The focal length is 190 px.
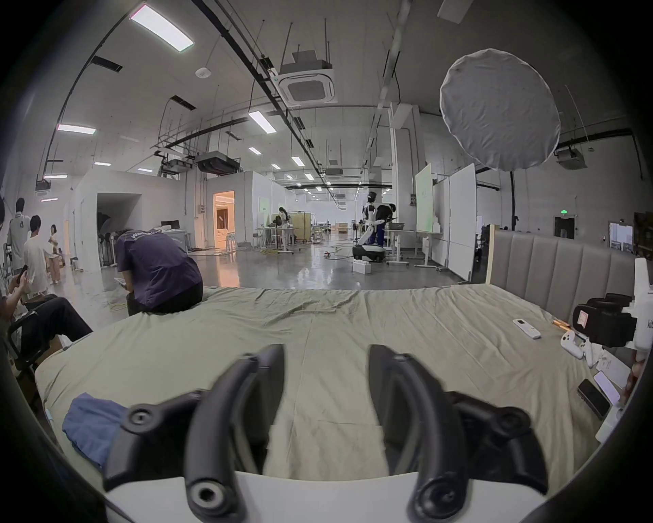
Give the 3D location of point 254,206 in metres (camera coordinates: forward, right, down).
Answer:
(6.620, -2.668, -2.068)

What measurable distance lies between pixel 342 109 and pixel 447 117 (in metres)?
5.948

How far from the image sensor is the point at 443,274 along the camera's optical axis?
10.128 ft

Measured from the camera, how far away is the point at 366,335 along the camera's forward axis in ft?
1.911

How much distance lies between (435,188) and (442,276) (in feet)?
6.597

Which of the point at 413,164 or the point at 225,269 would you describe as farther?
the point at 413,164

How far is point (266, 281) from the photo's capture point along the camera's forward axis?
121.44 inches

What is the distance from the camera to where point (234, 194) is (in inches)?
256.24

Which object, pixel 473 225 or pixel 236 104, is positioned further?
pixel 236 104

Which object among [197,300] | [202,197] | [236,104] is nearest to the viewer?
[197,300]

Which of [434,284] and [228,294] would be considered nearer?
[228,294]

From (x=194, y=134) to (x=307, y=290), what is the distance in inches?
249.27

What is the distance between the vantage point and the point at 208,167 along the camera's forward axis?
5534 mm

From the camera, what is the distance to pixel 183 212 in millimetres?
5906

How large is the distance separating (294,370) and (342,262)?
394.3cm

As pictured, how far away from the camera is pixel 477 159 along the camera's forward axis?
0.942 metres

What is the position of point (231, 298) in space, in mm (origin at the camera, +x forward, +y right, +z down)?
(882, -476, 181)

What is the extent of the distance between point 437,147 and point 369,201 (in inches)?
159.63

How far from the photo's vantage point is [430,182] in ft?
11.228

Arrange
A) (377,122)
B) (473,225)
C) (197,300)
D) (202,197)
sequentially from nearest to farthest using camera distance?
1. (197,300)
2. (473,225)
3. (377,122)
4. (202,197)

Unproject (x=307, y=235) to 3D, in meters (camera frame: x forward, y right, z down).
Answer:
(7.046, -0.706, -0.992)

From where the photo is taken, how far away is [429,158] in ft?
17.373

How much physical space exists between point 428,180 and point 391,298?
12.281 ft
